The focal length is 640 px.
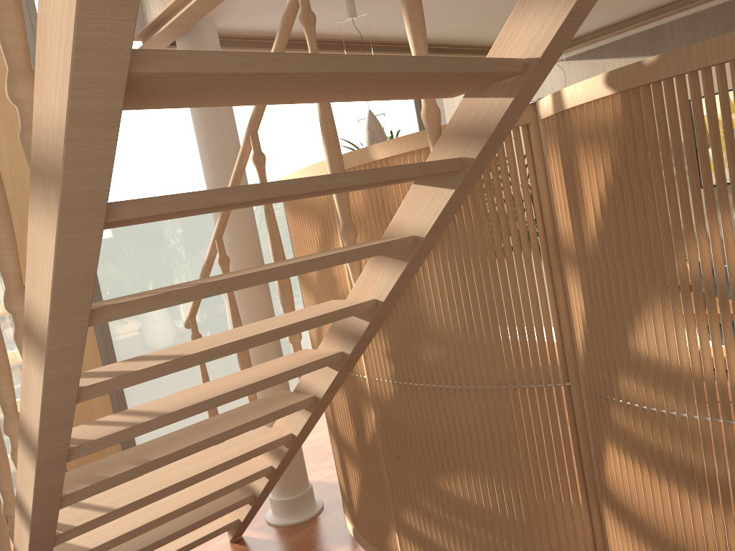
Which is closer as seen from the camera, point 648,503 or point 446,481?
point 648,503

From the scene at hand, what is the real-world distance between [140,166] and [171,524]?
2.78 meters

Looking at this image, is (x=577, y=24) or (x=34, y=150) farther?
(x=577, y=24)

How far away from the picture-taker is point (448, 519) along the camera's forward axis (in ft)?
6.84

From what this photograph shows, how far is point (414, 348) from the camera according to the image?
2045mm

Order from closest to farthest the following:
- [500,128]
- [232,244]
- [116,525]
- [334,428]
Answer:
[500,128] → [116,525] → [334,428] → [232,244]

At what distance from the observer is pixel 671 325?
1.41 metres

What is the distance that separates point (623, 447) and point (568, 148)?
2.50ft

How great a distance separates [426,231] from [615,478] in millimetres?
824

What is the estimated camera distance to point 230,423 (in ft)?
6.83

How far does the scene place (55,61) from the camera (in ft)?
2.56

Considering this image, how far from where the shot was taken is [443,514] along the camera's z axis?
210 centimetres

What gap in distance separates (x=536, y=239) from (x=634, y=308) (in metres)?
0.37

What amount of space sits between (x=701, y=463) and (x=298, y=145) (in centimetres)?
450

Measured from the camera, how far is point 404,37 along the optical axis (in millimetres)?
4008

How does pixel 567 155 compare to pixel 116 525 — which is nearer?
pixel 567 155

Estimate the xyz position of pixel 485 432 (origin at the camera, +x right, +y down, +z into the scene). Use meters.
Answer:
(0.36, 0.48, 1.94)

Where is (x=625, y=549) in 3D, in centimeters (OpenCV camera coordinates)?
(69, 73, 170)

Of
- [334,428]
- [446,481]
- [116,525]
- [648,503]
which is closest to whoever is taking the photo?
[648,503]

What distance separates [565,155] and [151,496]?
5.36 ft

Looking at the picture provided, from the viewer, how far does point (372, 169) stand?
4.39ft

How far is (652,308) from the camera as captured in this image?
1.43 metres

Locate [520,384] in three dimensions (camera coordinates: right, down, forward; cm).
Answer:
(44, 32, 184)
